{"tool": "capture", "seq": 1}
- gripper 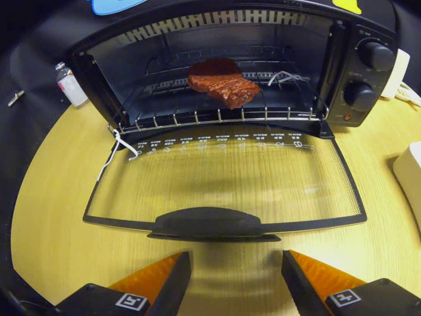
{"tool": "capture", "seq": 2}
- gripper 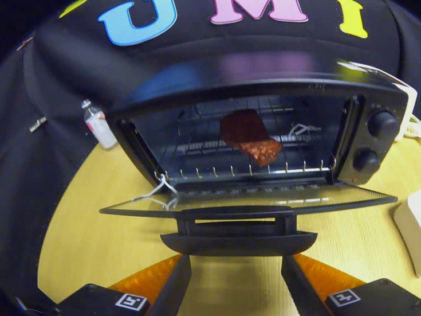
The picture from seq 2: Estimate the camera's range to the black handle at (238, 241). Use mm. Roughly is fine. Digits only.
106
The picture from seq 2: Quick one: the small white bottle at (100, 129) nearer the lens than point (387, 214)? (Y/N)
N
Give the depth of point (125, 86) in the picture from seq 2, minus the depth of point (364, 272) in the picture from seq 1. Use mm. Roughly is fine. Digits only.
563
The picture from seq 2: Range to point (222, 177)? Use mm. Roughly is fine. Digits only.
266
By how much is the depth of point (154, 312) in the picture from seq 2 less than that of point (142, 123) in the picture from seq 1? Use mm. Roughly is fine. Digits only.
171
